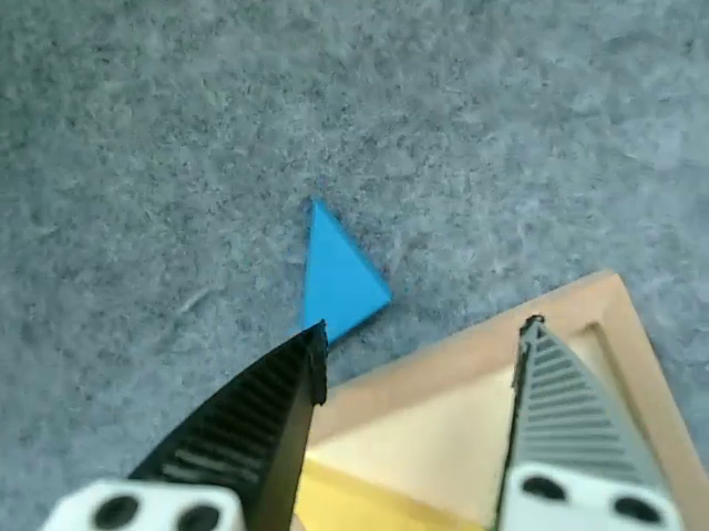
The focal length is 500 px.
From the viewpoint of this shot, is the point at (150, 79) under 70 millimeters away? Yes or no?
no
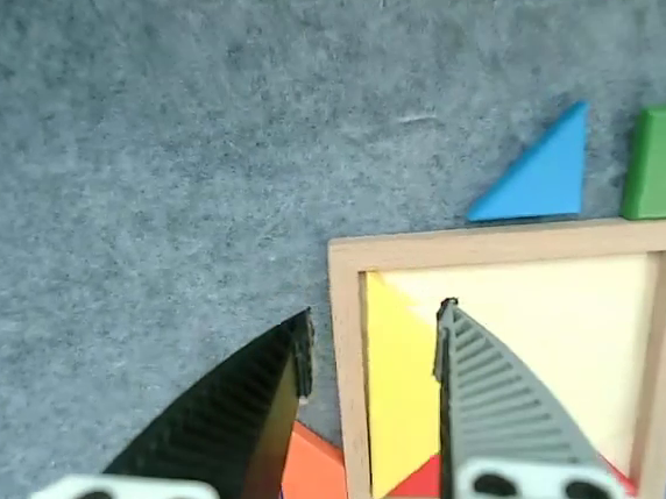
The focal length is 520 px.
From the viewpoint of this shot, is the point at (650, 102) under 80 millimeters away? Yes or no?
no
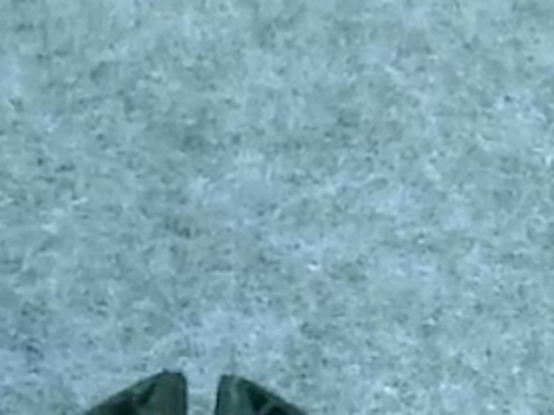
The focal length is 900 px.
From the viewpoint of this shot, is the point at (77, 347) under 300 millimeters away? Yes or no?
yes
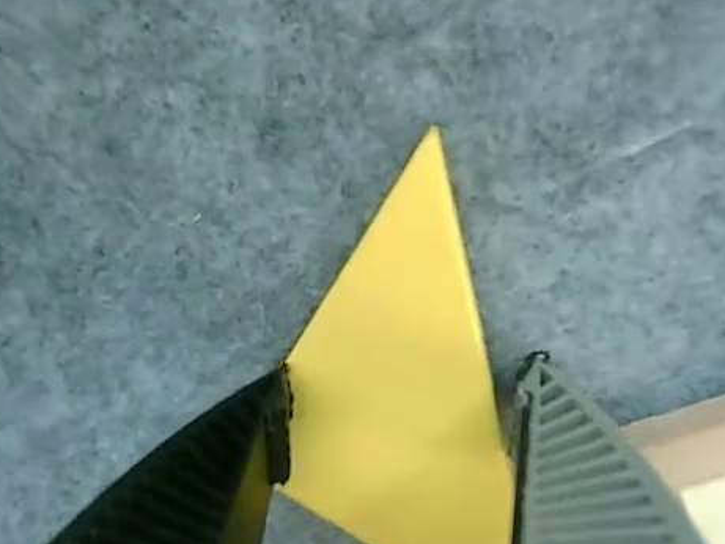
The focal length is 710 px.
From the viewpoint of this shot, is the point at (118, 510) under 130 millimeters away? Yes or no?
yes
